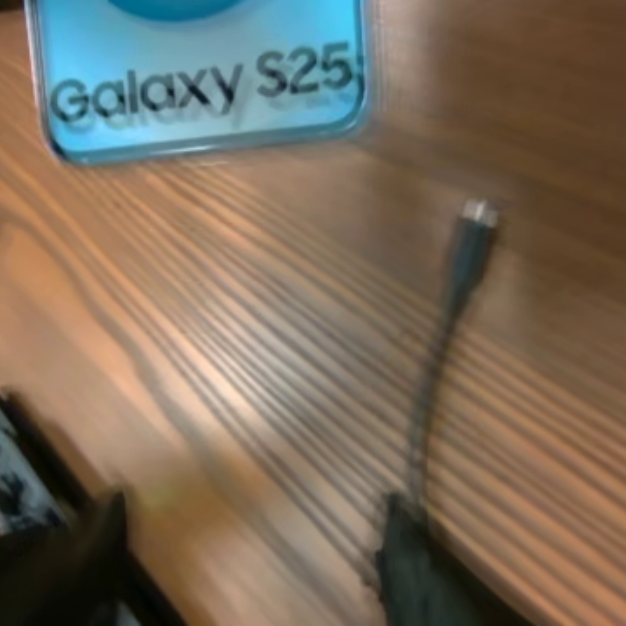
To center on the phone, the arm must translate left.
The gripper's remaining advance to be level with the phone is 5 cm.
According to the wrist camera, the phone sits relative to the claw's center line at 7 cm up.
